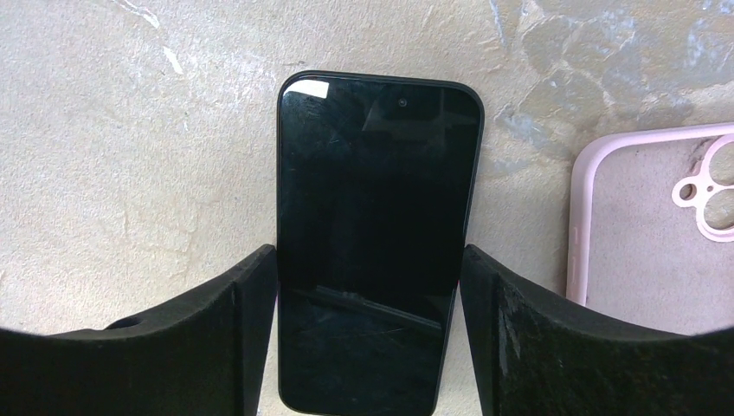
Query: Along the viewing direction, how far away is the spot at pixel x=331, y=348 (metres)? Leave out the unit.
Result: 0.162
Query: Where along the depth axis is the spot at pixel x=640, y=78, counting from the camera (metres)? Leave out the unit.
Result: 0.132
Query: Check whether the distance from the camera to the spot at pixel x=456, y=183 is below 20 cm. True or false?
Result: True.
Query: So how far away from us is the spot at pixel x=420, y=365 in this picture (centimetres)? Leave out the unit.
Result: 16.3
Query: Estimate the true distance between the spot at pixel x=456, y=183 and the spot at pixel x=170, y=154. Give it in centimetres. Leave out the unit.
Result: 10.9
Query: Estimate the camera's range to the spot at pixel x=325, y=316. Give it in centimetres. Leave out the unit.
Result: 15.7
